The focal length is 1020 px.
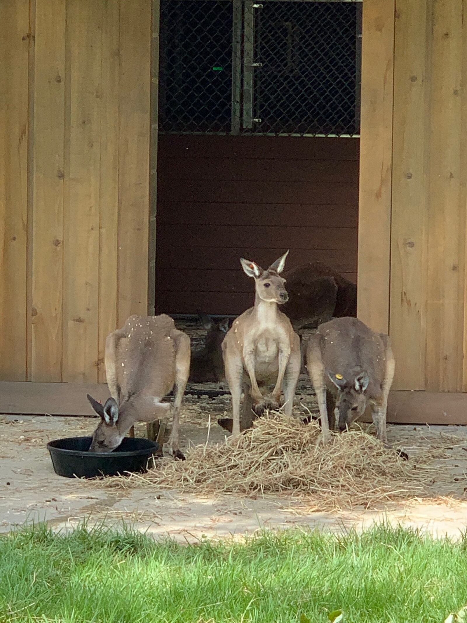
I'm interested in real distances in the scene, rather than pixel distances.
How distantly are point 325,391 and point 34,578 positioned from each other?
346 cm

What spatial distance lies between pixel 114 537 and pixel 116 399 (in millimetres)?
2654

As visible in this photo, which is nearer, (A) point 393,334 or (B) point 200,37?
(A) point 393,334

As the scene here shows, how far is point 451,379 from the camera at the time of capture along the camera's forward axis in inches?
288

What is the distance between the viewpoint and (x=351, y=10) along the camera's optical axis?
12.6 meters

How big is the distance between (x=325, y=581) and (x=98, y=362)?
4.38 metres

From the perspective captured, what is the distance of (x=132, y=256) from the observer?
24.5 ft

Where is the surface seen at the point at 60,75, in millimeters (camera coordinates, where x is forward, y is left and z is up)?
(7469, 1271, 1733)

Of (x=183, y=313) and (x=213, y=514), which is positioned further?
(x=183, y=313)

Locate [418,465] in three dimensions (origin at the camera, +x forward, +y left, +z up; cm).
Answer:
(589, -107, -89)

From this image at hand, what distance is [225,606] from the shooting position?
313 cm

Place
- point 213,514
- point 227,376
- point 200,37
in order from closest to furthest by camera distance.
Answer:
point 213,514, point 227,376, point 200,37

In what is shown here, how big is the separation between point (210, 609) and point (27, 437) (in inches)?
151

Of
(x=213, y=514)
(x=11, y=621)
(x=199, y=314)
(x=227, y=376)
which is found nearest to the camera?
(x=11, y=621)

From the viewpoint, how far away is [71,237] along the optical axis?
7488 mm

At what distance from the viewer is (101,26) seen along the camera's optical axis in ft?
24.4

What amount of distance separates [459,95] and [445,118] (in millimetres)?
190

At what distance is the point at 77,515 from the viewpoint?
464 cm

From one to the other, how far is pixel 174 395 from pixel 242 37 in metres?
7.27

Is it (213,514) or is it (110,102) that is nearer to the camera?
(213,514)

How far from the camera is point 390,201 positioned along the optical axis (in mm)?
7305

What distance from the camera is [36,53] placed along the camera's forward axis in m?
7.46

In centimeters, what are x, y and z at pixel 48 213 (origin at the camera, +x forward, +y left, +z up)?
(750, 137, 72)
